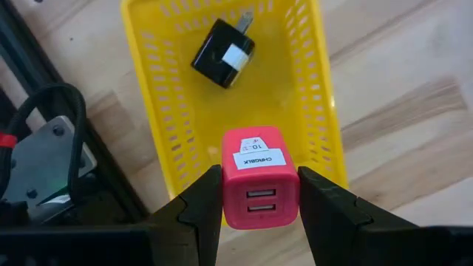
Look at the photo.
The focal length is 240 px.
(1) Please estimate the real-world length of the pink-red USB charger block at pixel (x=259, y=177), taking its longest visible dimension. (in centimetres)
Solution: It's about 5.0 centimetres long.
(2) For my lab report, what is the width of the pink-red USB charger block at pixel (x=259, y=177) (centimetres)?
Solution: It's about 2.9 centimetres across.
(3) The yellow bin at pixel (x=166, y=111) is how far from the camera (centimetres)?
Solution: Roughly 19.2 centimetres.
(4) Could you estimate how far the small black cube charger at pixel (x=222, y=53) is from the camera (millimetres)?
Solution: About 211 millimetres from the camera.
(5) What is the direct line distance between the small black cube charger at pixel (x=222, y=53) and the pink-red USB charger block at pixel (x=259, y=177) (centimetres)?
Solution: About 14.9 centimetres, straight-line.
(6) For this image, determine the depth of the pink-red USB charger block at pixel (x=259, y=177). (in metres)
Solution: Roughly 0.092 metres from the viewpoint.
